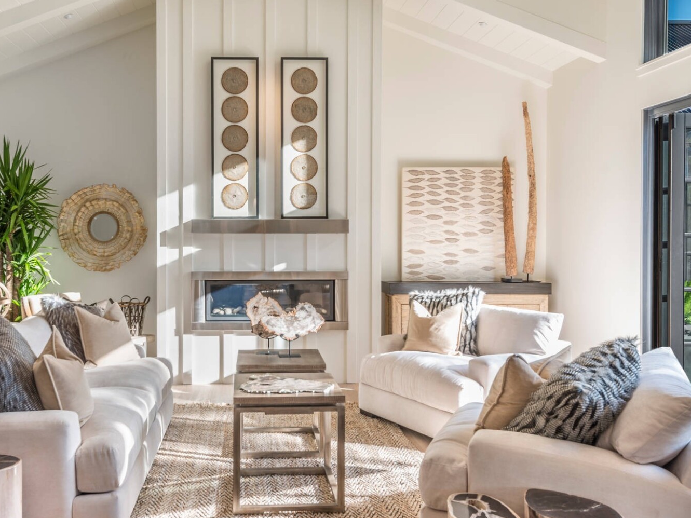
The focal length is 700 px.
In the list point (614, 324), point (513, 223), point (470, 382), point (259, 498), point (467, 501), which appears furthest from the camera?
point (513, 223)

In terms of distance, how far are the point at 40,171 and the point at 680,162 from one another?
5112 mm

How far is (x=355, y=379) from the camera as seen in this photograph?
5967mm

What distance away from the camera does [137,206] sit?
6220 millimetres

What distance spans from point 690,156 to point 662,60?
656mm

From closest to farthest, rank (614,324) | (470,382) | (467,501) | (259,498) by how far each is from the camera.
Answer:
1. (467,501)
2. (259,498)
3. (470,382)
4. (614,324)

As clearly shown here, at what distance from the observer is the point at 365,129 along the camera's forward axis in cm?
591

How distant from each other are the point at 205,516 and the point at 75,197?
3930mm

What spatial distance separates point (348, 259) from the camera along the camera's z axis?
592 cm

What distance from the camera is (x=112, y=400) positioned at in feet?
11.0

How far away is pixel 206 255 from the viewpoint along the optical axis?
227 inches

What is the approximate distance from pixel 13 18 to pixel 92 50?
4.03 feet

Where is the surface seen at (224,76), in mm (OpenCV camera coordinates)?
(-1008, -1513, 5690)

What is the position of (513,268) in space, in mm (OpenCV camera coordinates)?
(1467, 75, 6447)

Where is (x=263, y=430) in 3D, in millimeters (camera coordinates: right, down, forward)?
(-520, 1065, 4390)

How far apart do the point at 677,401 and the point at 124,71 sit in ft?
17.5

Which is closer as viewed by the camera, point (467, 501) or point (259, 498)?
point (467, 501)

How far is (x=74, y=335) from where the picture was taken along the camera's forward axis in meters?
4.30

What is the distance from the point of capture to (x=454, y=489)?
268 centimetres

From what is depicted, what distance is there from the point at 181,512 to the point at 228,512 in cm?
21

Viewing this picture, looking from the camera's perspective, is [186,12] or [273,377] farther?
[186,12]

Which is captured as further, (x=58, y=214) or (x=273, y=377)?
(x=58, y=214)

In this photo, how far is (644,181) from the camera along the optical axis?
16.0ft
